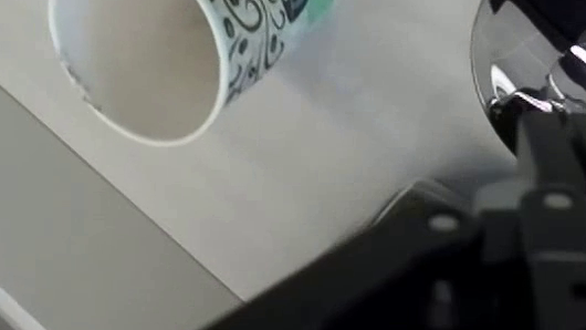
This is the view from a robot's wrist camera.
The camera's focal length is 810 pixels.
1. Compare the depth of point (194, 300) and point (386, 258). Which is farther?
Between point (386, 258) and point (194, 300), the one that lies farther from the camera is point (194, 300).
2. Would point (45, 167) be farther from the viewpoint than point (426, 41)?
yes
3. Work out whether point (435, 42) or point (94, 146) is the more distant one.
Measured from the camera, the farther of point (435, 42) and point (94, 146) is point (94, 146).
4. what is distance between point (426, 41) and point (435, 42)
The Euclidean distance from point (426, 41) to point (435, 42) measures 5 millimeters.
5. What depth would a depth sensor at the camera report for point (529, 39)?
In camera coordinates, point (529, 39) has a depth of 342 millimeters.
